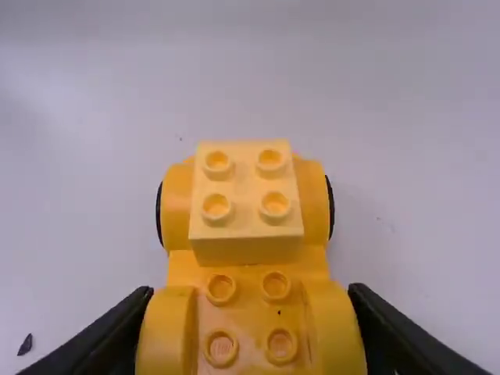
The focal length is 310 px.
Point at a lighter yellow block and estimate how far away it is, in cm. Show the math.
Location: (244, 187)
Opposite edges: (243, 141), (247, 263)
Apparent size = sqrt((247 - 243)^2 + (263 - 141)^2) = 122 px
Actual size: about 3.7 cm
Distance = focal length * actual size / apparent size = 310 * 3.7 / 122 = 9.4 cm
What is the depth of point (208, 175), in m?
0.09
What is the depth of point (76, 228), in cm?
13.4
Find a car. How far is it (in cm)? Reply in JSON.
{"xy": [249, 274], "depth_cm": 8.6}
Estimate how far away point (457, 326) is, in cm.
10.5
